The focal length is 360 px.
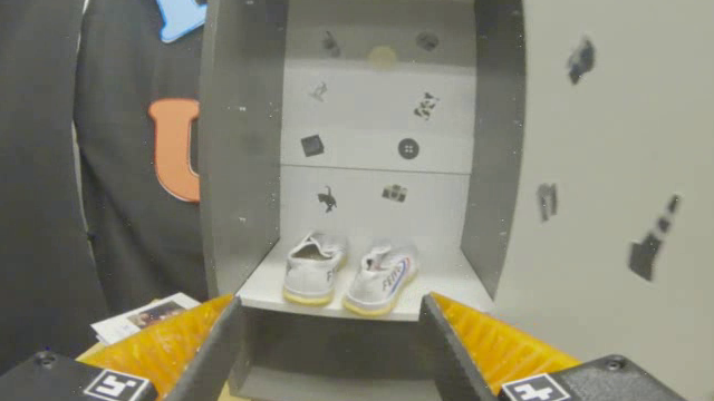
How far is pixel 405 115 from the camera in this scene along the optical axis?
0.620 meters

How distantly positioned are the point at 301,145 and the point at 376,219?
0.682ft

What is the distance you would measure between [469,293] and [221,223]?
0.372 m

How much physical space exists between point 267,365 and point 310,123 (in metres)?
0.508

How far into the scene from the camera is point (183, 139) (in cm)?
84.4

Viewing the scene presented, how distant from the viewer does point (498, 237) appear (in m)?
0.490

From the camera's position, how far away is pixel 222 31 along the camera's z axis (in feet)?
1.187

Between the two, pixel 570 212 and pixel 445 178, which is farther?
pixel 445 178

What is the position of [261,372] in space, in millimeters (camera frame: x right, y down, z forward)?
(-154, 347, 536)

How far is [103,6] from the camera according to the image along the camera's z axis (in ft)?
2.330

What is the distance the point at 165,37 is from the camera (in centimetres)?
78.1

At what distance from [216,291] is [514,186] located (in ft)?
1.356

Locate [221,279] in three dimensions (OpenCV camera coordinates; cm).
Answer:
(-17.1, 12.0, 43.0)

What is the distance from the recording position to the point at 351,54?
1.958 feet

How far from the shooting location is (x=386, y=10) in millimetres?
575

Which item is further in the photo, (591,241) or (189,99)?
(189,99)

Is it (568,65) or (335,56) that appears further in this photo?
(335,56)

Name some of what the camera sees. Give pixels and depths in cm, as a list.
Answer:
- grey shoe cabinet [241,121]: 46.0 cm
